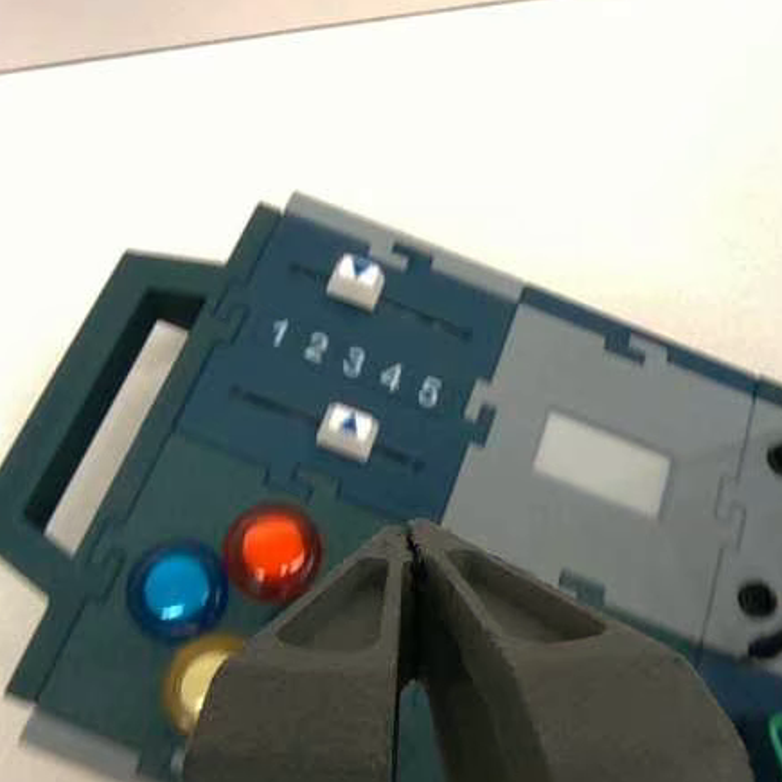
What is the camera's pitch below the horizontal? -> roughly 67°
